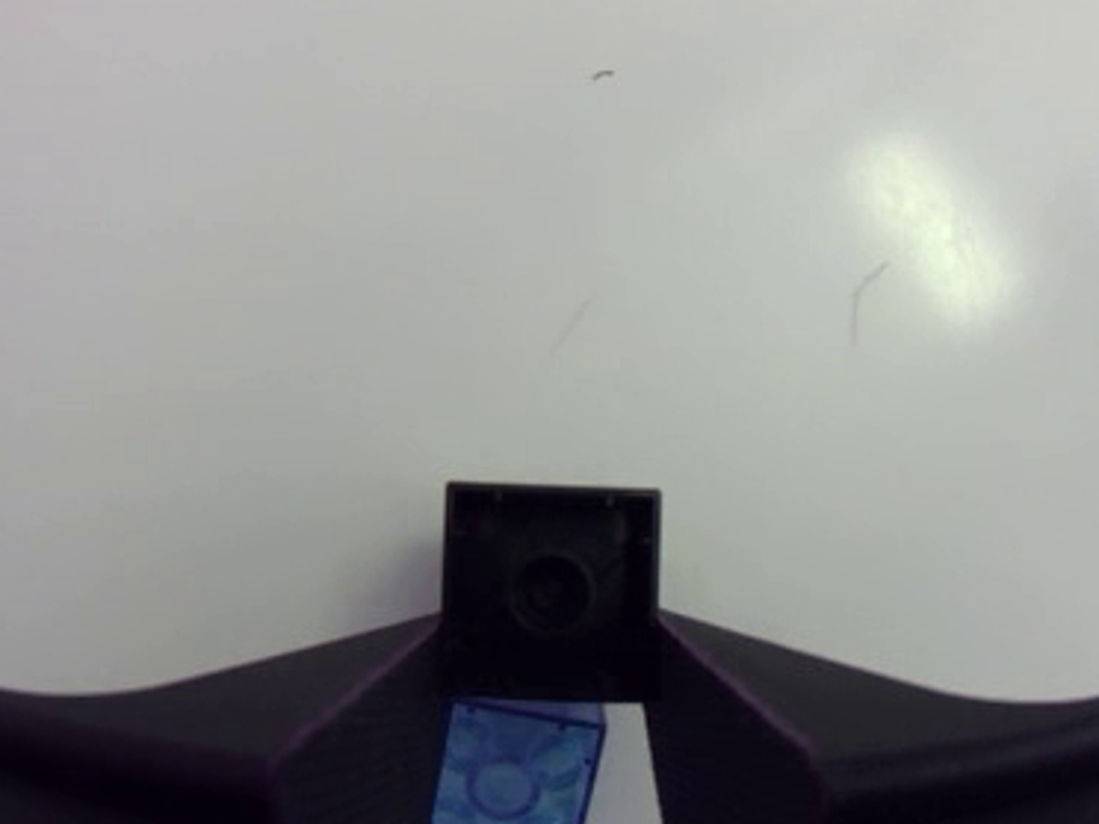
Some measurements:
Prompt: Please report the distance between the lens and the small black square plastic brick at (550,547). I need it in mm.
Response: 101 mm

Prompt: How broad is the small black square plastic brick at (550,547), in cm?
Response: 3.3 cm

